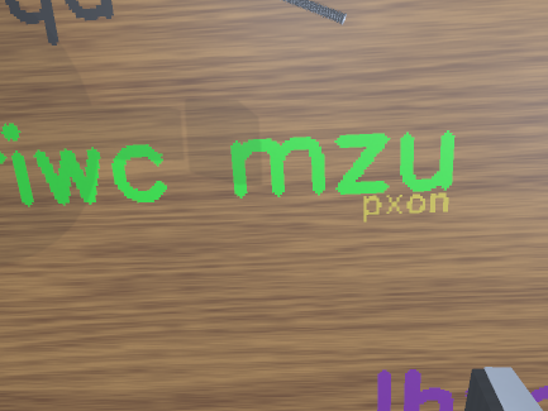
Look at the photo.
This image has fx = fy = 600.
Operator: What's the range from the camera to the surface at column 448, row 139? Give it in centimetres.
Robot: 15.7 centimetres
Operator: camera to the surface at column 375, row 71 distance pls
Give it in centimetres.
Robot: 15.2 centimetres
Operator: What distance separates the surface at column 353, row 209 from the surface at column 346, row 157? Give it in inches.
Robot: 0.6 inches
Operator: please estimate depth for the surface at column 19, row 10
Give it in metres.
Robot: 0.151 metres
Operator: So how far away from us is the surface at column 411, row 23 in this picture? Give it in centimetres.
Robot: 14.8 centimetres
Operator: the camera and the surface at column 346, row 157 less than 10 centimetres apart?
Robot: No
